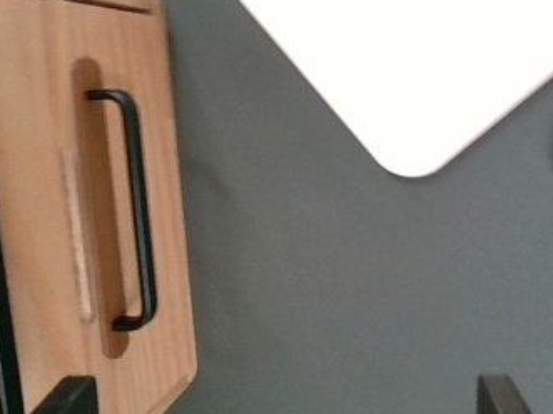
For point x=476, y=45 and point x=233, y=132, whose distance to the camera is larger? point x=233, y=132
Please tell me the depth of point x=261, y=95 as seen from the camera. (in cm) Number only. 54.1
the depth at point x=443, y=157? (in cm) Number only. 50.0
